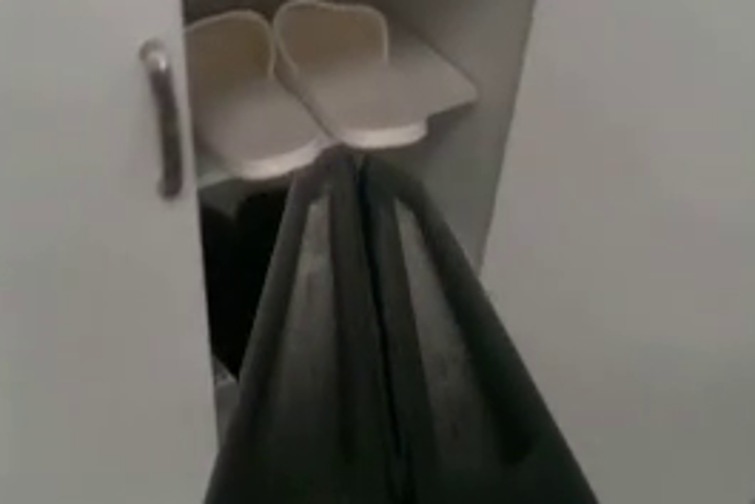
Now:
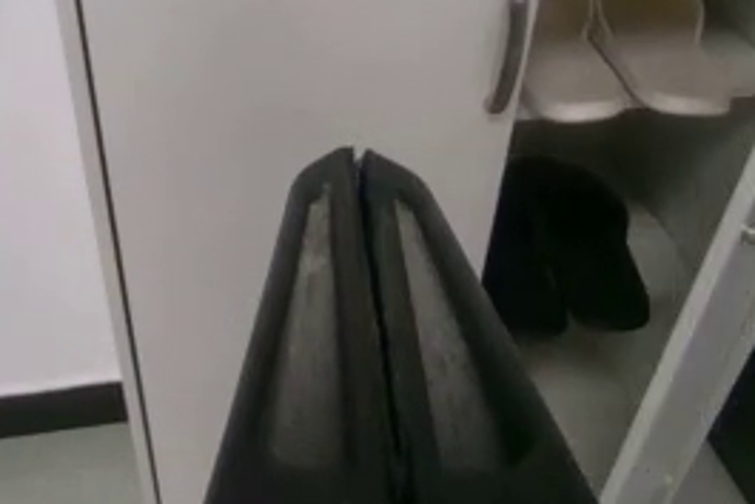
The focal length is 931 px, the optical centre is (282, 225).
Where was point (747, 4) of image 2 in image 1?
[434, 10]
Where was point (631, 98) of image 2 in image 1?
[327, 136]
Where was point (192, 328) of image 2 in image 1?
out of view
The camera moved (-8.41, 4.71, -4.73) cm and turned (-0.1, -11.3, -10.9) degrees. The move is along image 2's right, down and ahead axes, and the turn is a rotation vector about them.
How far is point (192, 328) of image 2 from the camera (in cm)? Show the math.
Same point in image 1: out of view, so can't triangulate
Depth ≈ 62.1 cm
